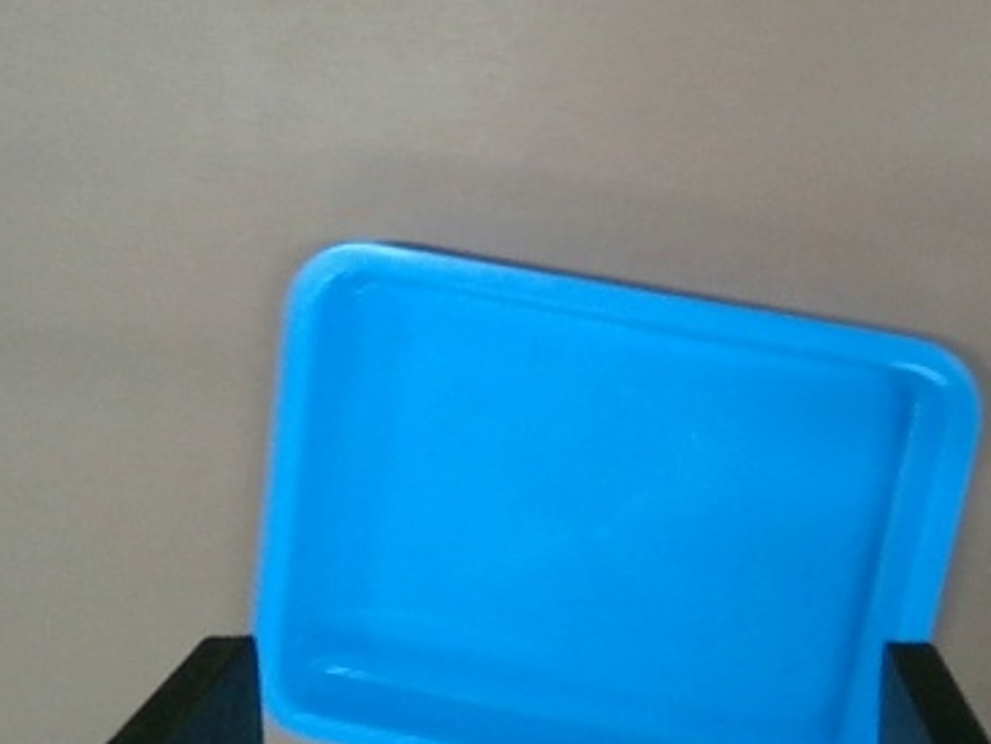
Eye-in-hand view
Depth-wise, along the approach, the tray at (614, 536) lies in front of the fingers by 37.2 cm.
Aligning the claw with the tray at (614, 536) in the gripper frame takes 0.1 cm left and 9.1 cm down.
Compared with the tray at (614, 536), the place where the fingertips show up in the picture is lower.
